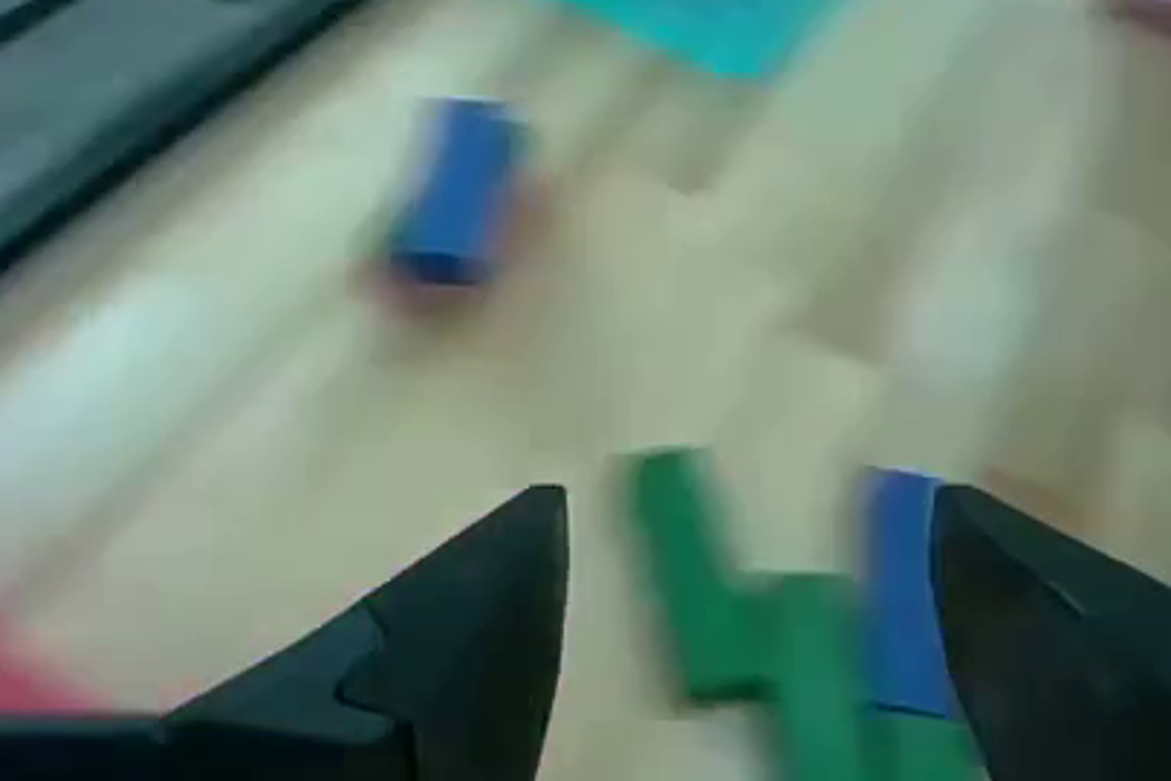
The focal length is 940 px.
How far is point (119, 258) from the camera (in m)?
0.33
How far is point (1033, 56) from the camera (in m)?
0.47
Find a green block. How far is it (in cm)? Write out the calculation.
Pixel: (709, 617)
Edge pixels: (658, 453), (732, 694)
Size in pixels = sqrt((732 - 658)^2 + (694 - 453)^2) = 252 px
Actual size ≈ 7.3 cm
Depth = focal length * actual size / size in pixels = 940 * 7.3 / 252 = 27.2 cm
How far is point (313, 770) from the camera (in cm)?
4.6
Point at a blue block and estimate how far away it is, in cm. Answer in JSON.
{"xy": [909, 678], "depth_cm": 25.4}
